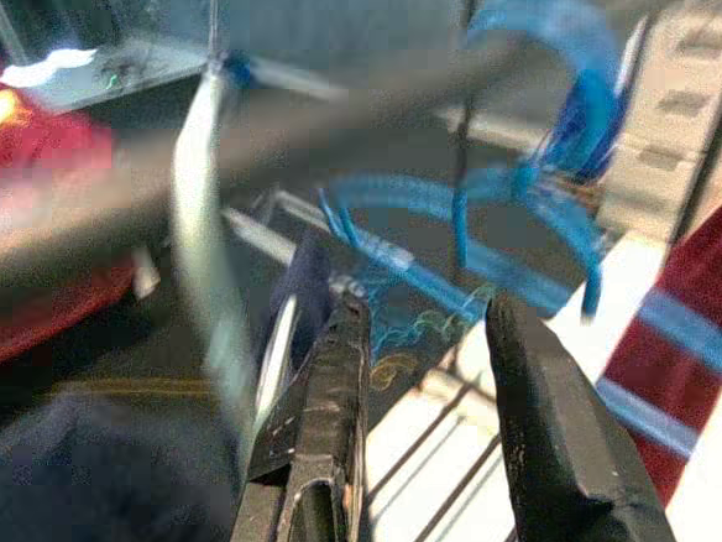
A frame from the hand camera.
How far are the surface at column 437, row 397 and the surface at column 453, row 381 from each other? 5.6 centimeters
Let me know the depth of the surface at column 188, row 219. 13.2 centimeters
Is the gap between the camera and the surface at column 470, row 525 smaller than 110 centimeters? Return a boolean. true
